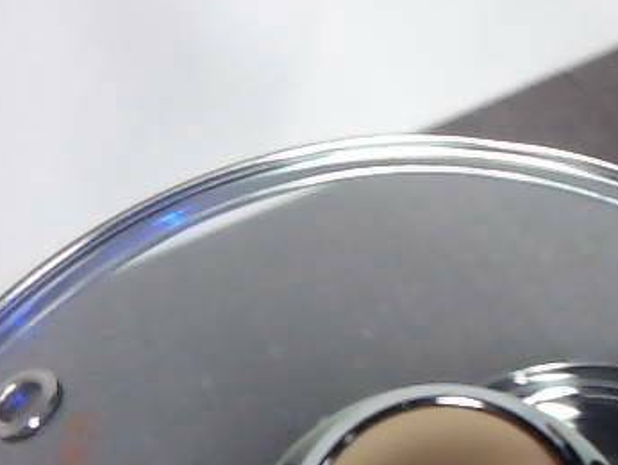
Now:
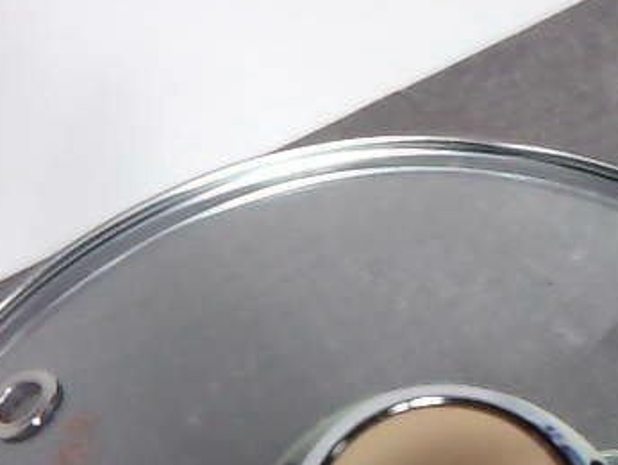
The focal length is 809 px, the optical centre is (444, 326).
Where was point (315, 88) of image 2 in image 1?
[488, 64]
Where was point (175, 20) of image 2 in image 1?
[379, 0]
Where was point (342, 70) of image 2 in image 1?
[513, 49]
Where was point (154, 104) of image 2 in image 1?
[354, 71]
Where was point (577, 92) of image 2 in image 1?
out of view
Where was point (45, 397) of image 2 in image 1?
moved
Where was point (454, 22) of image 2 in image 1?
out of view
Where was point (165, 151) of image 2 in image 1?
[359, 112]
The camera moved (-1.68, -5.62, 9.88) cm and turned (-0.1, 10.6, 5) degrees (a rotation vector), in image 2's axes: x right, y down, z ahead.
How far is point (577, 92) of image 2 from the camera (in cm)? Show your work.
In image 1: out of view, so can't triangulate
Depth: about 82.9 cm
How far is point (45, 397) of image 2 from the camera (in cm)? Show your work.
In image 1: it moved, so can't triangulate
Depth: about 19.2 cm
